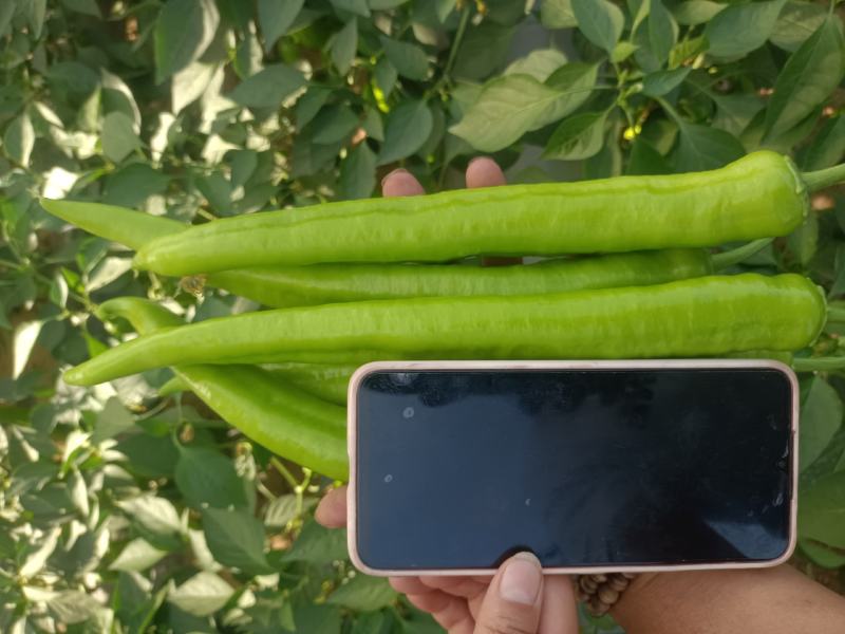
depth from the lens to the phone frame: 37.0 centimeters
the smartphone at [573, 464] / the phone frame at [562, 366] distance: 4.2 centimeters
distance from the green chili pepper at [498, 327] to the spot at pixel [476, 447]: 5.3 centimeters
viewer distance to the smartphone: 38.4 centimeters
